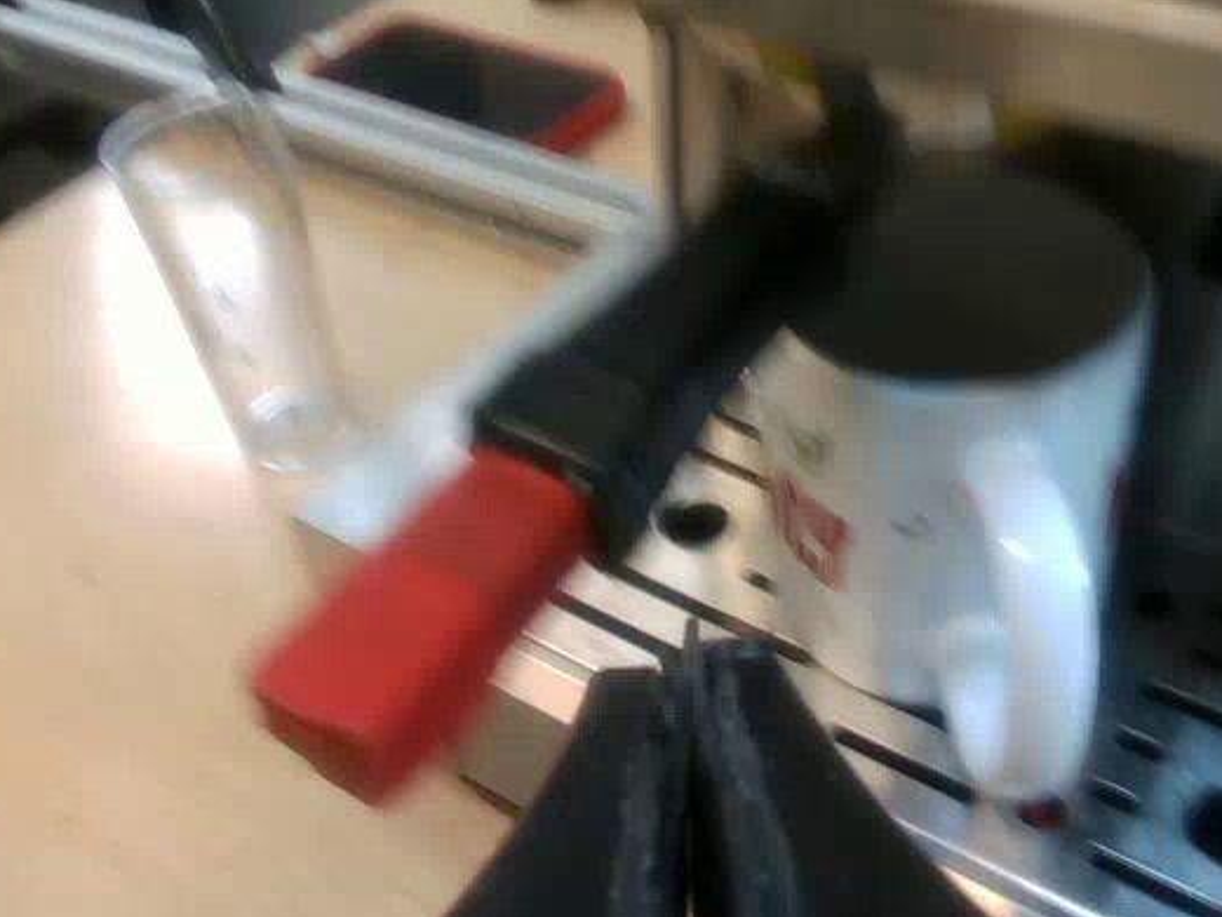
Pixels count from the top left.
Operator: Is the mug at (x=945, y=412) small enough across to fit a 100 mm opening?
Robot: Yes
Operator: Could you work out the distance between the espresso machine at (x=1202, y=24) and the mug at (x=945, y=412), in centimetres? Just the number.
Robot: 11.0
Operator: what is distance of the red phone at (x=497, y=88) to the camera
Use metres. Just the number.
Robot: 0.652
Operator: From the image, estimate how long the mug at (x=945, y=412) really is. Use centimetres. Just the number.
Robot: 11.7
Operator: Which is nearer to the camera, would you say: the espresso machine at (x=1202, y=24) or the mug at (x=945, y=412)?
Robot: espresso machine
